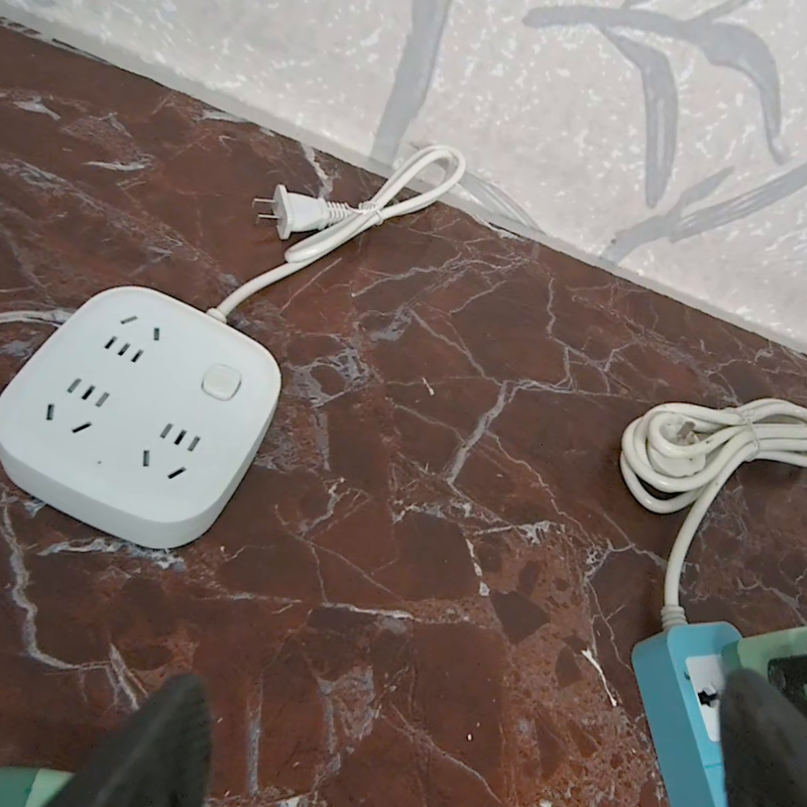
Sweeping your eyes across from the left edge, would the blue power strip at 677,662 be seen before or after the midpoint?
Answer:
After
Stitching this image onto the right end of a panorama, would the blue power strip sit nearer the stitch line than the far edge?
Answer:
No
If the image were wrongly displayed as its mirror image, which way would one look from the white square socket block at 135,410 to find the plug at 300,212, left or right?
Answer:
Left
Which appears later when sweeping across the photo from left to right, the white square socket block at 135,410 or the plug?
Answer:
The plug
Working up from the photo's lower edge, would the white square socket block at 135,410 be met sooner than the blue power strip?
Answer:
No
